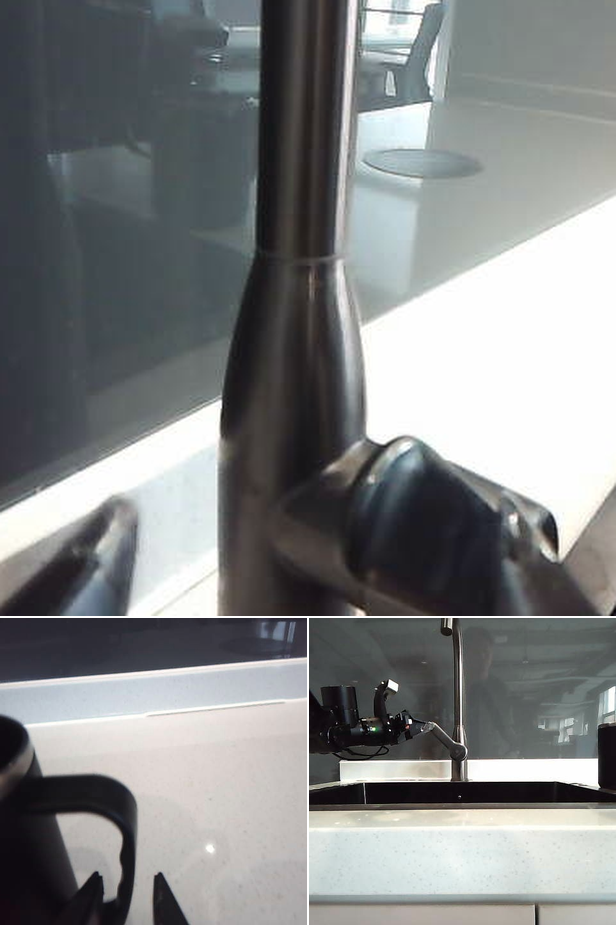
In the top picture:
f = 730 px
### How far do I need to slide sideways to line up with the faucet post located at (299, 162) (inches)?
0.5 in left

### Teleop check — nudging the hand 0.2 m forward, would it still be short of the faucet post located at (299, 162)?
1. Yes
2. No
2

